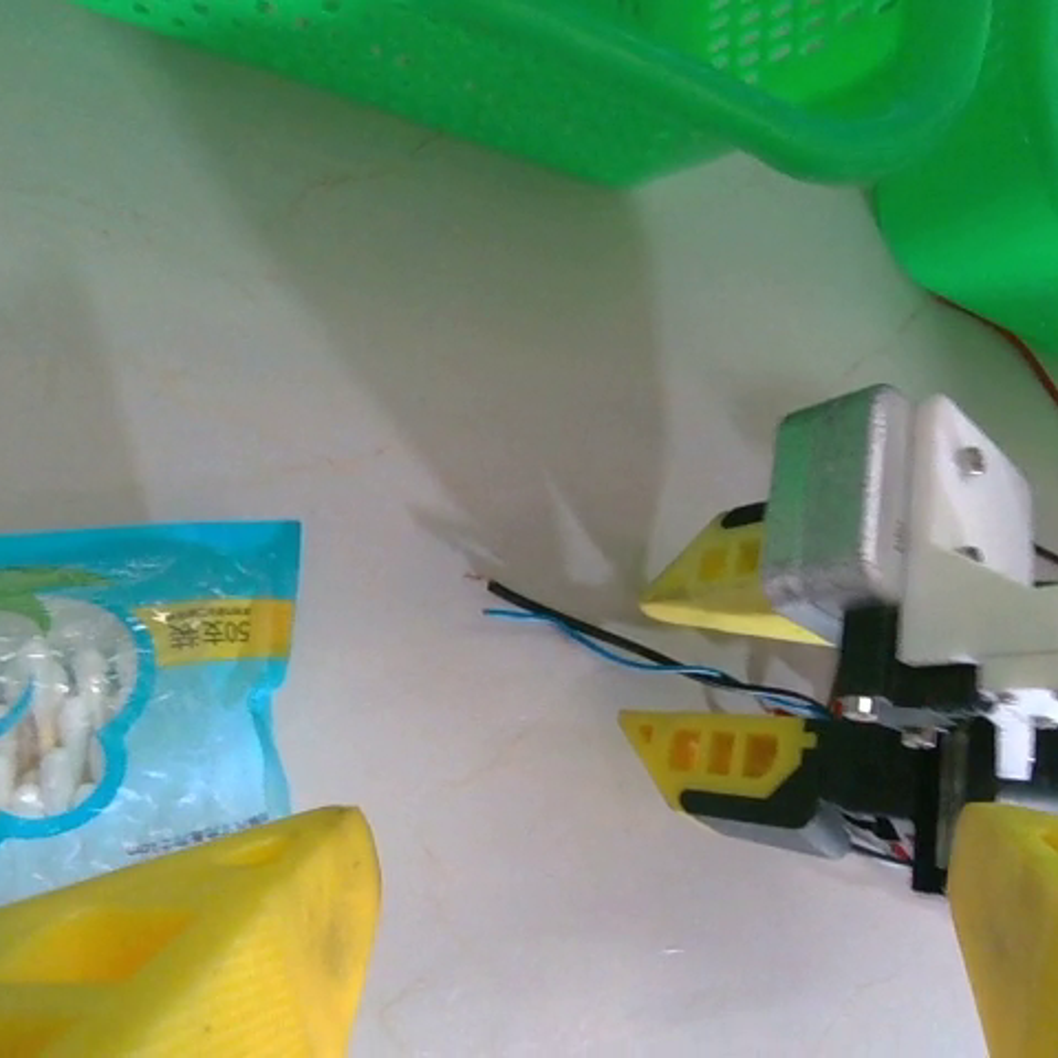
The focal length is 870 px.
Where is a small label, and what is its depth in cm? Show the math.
Location: (219, 629)
Edges: (214, 600), (218, 659)
Apparent size = √((218 - 214)² + (659 - 600)²) = 59 px
Physical size ≈ 1.3 cm
Depth = focal length × physical size / apparent size = 870 × 1.3 / 59 = 19.2 cm
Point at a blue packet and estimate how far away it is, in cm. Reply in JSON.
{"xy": [115, 655], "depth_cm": 17.8}
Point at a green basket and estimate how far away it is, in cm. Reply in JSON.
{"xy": [631, 60], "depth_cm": 15.9}
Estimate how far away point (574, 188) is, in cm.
26.4
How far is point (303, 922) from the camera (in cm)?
7.7
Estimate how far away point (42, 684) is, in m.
0.17
